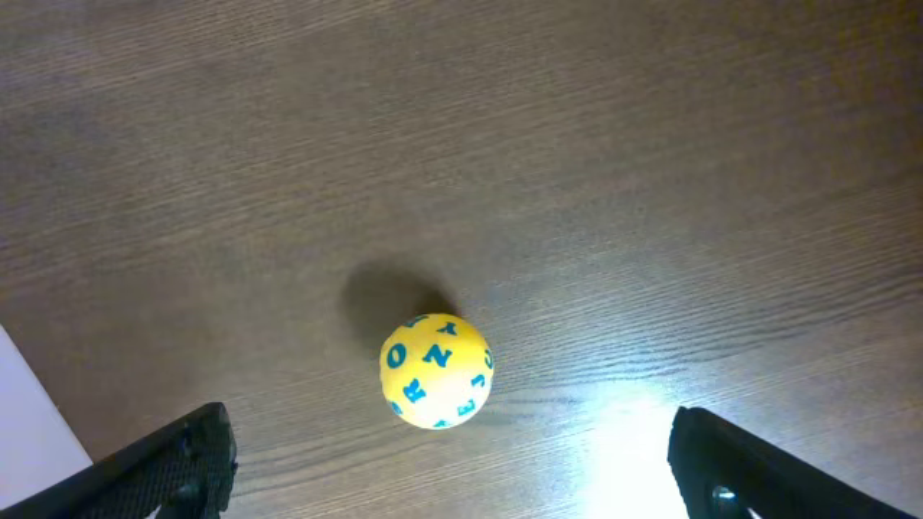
Question: How far does the ball at (437, 371) lie from the point of view of this shot, in centimeters?
Answer: 24.5

Question: More than 3.7 cm wide: is that true of the ball at (437, 371)? Return a boolean.
Answer: True

